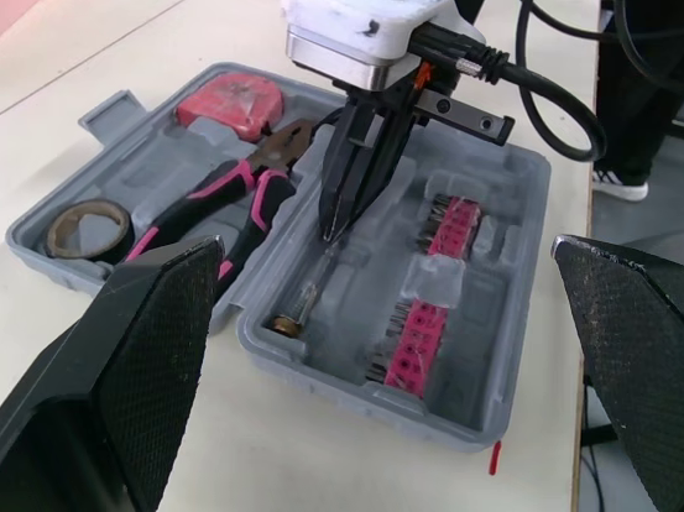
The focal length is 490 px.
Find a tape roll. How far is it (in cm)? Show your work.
Position in the image: (64, 224)
Edge pixels: (50, 225), (133, 234)
Size in the image = sqrt((133 - 50)^2 + (234 - 225)^2) = 83 px
True size ≈ 4.3 cm
Depth = focal length * true size / size in the image = 490 * 4.3 / 83 = 25.4 cm
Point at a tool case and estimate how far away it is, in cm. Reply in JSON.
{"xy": [152, 158], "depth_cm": 29.7}
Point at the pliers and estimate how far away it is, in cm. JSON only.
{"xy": [262, 172], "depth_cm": 29.4}
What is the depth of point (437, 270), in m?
0.247
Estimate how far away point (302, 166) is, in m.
0.294
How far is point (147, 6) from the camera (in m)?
0.455
